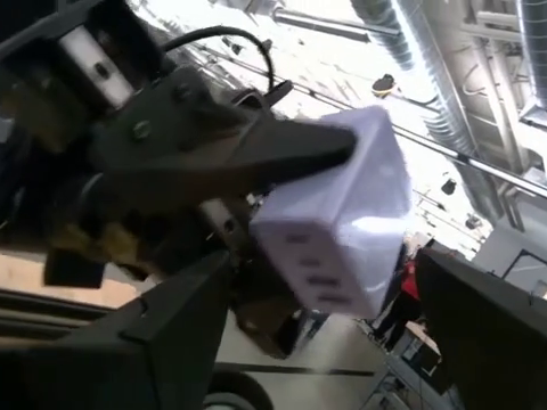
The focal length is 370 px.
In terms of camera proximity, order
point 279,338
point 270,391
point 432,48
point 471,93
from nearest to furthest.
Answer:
point 279,338, point 270,391, point 432,48, point 471,93

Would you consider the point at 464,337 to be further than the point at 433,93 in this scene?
No

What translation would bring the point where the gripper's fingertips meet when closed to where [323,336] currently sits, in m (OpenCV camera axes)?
(0.510, 1.369, 3.766)

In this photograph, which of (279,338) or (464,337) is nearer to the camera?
(464,337)

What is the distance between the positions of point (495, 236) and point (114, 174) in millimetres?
4796

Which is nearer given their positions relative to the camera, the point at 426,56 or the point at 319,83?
the point at 426,56

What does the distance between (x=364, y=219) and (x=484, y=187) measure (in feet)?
15.97

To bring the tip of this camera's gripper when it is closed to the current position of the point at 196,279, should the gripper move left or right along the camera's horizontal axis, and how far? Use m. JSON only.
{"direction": "left", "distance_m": 0.033}

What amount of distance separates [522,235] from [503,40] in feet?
7.22

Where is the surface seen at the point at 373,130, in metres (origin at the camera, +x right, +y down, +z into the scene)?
(0.028, -0.021, 0.101)

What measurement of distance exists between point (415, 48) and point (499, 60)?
70.4 cm

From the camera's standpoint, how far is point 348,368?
136.35 inches

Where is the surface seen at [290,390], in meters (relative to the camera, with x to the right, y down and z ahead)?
(0.118, 1.293, 2.576)

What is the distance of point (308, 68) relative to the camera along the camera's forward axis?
463.1 cm

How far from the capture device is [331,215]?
0.09 metres

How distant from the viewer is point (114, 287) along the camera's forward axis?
2.365ft

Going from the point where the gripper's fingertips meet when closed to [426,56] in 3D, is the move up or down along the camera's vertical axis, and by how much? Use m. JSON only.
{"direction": "up", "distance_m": 1.372}

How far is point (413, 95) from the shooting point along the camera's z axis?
378.4 centimetres

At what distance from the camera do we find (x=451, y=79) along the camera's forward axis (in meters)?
3.56

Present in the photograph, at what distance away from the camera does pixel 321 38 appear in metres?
4.15

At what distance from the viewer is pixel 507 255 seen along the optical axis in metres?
3.94

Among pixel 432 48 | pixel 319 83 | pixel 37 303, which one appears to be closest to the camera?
pixel 37 303

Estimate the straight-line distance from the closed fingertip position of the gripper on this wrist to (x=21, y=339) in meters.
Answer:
0.55

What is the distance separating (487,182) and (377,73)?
1.83 m

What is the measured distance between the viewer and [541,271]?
3.58 m

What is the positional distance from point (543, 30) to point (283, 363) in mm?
2853

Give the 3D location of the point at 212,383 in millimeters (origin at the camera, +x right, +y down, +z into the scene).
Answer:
(-60, 177, 370)
